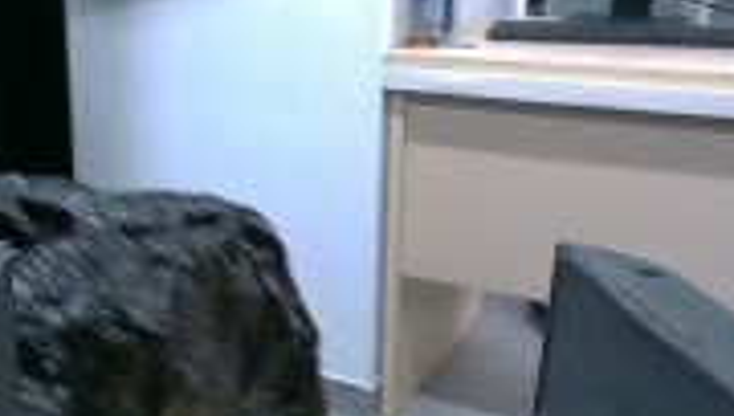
Prompt: How far away does the surface at (466, 165) sit from the point where this was shot? I need it in feet. No need to be exact.
Response: 5 feet

Prompt: Which one is more in the foreground, the surface at (466, 128) or the surface at (112, 181)?
Response: the surface at (466, 128)

Prompt: For this photo, is the surface at (413, 112) or the surface at (568, 340) closer to the camera?
Response: the surface at (568, 340)

Prompt: Judge whether the surface at (10, 59) lies more than 3 feet away from the camera. Answer yes or no.
Response: yes

